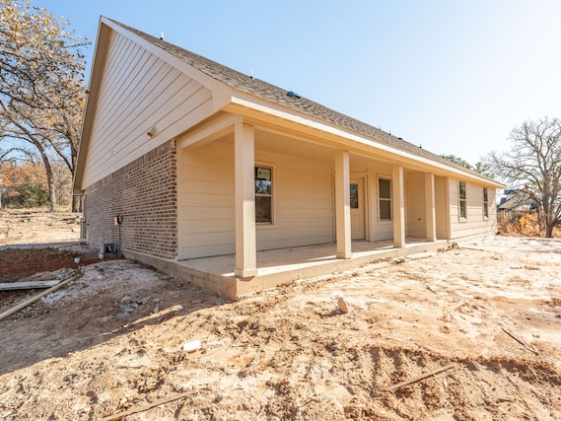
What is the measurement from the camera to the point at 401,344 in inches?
88.4

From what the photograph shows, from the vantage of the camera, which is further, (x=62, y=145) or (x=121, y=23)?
(x=62, y=145)

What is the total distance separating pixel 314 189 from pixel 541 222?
55.4ft

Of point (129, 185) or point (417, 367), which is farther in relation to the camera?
point (129, 185)

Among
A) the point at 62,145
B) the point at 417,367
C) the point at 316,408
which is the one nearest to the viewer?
the point at 316,408

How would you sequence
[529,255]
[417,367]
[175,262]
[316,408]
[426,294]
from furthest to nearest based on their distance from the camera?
1. [529,255]
2. [175,262]
3. [426,294]
4. [417,367]
5. [316,408]

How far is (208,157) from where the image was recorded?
5519 mm

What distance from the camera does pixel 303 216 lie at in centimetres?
736

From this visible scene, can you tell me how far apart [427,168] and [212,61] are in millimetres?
6519

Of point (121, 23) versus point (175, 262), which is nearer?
point (175, 262)

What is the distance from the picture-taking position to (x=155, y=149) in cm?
582

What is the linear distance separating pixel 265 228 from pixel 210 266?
2.25m

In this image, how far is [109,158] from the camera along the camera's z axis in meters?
8.53

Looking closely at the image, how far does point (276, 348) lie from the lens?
7.81 ft

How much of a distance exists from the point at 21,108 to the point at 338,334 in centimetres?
1320

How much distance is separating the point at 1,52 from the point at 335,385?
31.4 ft

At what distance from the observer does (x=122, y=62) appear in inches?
288

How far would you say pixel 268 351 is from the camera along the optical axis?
2.35 meters

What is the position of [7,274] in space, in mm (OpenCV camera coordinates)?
(-4923, 1158, 5142)

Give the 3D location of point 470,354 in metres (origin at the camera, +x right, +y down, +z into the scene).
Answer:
(1.50, 1.14, 2.07)

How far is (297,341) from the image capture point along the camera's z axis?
96.9 inches

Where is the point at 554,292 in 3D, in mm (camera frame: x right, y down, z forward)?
(3828, 1142, 3606)

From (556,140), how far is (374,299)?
2022cm
